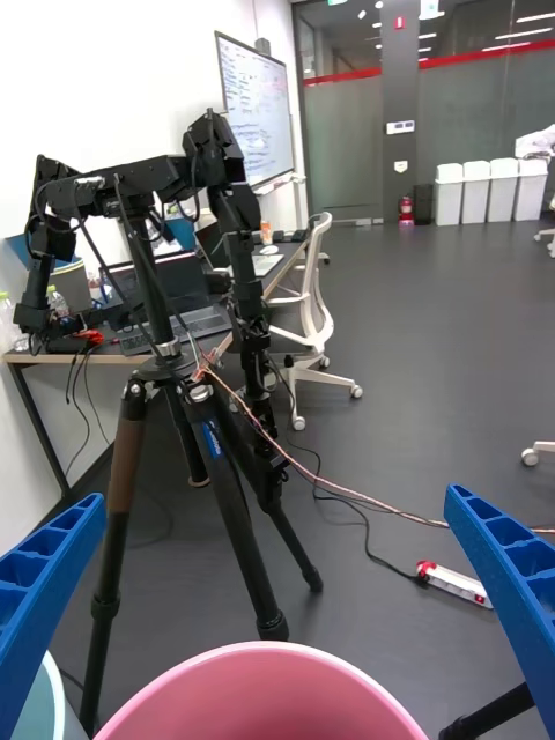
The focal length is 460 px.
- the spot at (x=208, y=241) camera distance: 2.3 m
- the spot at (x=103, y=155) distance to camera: 2.0 m
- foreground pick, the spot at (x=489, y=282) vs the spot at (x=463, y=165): The spot at (x=489, y=282)
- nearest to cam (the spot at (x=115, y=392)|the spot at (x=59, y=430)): The spot at (x=59, y=430)
